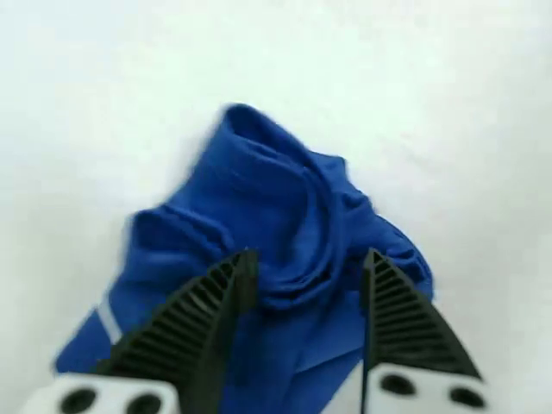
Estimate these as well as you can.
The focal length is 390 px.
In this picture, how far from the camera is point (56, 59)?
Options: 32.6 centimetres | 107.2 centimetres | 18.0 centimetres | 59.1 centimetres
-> 18.0 centimetres
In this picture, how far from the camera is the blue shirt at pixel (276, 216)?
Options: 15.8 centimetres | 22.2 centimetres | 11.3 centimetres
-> 15.8 centimetres
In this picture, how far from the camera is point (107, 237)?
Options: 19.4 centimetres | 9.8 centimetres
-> 19.4 centimetres
